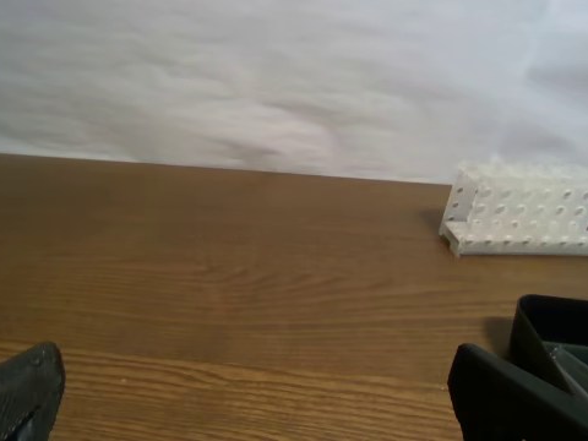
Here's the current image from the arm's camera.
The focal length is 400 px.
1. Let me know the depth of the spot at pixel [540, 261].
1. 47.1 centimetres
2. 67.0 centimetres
1
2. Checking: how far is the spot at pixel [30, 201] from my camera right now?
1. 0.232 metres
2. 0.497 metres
2
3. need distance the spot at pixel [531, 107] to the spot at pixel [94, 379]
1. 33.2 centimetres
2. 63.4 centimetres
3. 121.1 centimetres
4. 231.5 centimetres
2
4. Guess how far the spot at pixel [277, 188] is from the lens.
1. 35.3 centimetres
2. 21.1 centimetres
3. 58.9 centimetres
3
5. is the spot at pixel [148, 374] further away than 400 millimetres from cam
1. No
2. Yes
1
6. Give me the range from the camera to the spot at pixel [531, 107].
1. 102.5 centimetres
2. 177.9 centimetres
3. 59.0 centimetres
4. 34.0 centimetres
3
